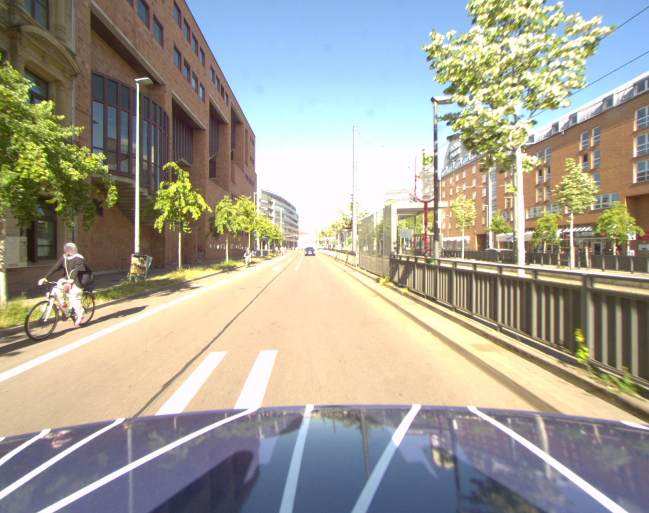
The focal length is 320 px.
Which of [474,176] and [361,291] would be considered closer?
[361,291]

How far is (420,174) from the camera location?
8.17 m

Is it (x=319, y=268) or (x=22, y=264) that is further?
(x=319, y=268)

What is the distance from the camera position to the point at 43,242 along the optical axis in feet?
38.7

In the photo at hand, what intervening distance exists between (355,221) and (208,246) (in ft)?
52.7

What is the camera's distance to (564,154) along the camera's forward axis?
4414 cm

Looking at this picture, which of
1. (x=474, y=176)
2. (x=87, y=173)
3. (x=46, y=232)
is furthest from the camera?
(x=474, y=176)

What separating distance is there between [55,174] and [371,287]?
9.53 meters

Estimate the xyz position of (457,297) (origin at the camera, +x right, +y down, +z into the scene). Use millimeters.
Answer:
(2410, 742, 5912)

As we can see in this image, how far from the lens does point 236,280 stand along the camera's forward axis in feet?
54.7

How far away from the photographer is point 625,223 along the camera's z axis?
30.3 metres

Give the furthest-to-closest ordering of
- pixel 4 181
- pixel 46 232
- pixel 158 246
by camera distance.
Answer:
pixel 158 246
pixel 46 232
pixel 4 181

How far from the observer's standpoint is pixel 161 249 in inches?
843

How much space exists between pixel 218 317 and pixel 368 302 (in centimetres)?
418

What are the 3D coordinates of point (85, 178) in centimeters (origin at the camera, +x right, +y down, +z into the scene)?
(-611, -200, 770)

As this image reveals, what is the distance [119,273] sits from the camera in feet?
58.5

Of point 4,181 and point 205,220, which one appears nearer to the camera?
point 4,181

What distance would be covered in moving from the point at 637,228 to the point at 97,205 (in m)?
39.6

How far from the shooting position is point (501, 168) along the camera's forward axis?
5.24m

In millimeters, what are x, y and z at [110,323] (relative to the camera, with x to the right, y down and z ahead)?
(-5230, 1618, 7488)

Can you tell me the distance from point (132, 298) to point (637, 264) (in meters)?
20.6

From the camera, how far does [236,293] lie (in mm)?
11764

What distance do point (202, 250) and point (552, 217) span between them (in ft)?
131
